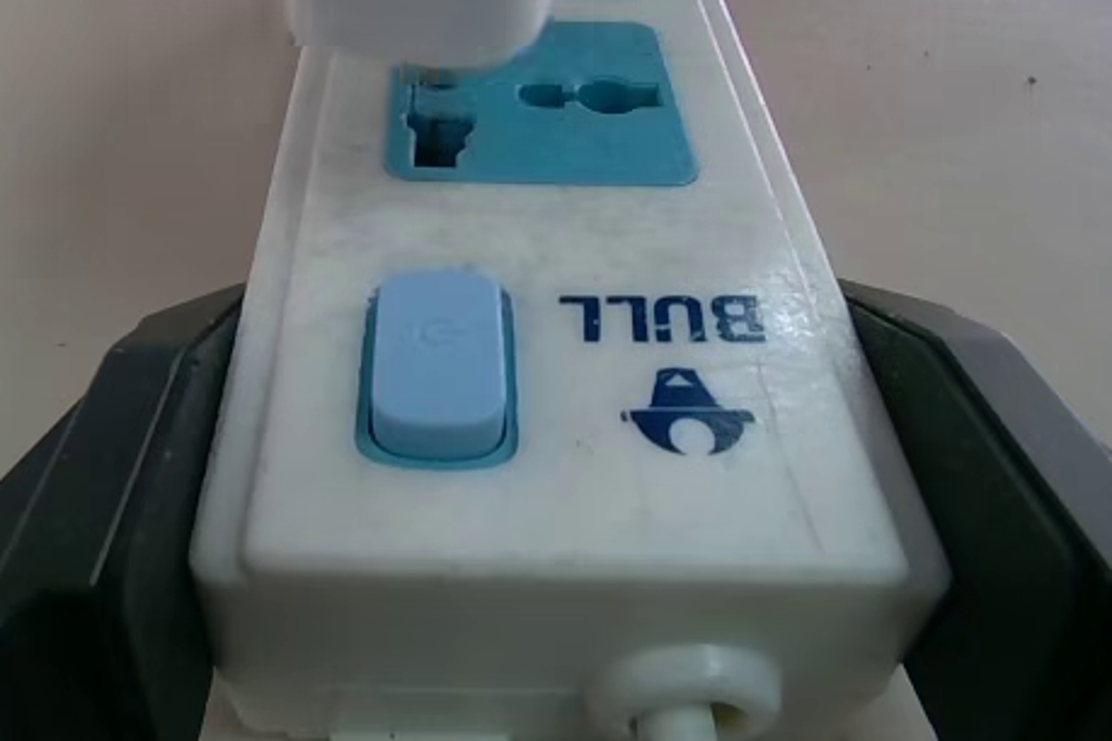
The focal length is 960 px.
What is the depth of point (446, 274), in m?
0.086
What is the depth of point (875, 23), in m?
0.195
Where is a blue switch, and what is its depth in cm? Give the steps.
Pixel: (434, 374)
Edge pixels: (364, 368), (509, 368)
Size in pixels = 509 - 364 = 145 px
Physical size ~ 1.2 cm
Depth = focal length * physical size / size in pixels = 960 * 1.2 / 145 = 7.9 cm
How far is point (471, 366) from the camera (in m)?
0.079
